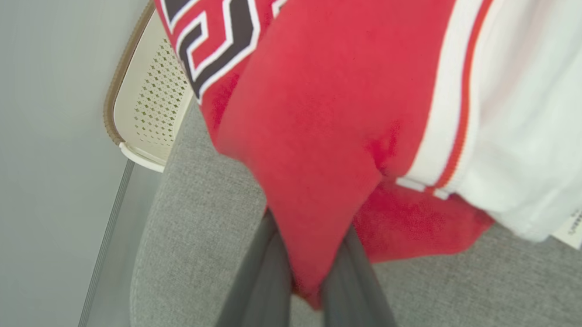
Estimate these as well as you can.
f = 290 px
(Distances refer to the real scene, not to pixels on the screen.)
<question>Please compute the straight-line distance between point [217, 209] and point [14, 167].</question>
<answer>about 13.4 inches</answer>
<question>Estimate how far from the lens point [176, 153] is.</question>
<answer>about 7.1 inches</answer>
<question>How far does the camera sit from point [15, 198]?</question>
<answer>about 13.4 inches</answer>
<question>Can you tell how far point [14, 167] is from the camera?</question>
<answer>about 13.0 inches</answer>
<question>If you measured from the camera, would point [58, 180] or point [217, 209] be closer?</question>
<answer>point [217, 209]</answer>
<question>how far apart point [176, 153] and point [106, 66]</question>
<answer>about 13.1 inches</answer>
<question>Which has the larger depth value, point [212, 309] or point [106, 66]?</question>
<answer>point [106, 66]</answer>
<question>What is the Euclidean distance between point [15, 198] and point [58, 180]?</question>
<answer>about 2.1 inches</answer>
